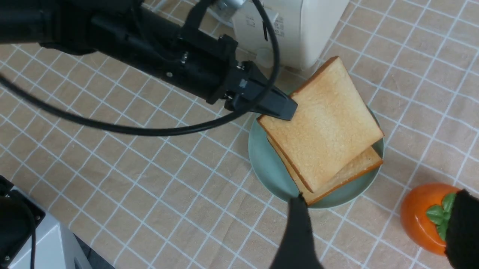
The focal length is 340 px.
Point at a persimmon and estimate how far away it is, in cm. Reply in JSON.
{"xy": [423, 200], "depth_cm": 39.3}
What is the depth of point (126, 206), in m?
0.52
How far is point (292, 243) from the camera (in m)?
0.09
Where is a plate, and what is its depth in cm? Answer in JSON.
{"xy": [267, 163], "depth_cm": 49.3}
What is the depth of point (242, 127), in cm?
52.6
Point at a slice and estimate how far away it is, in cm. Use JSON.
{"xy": [331, 131], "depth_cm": 40.6}
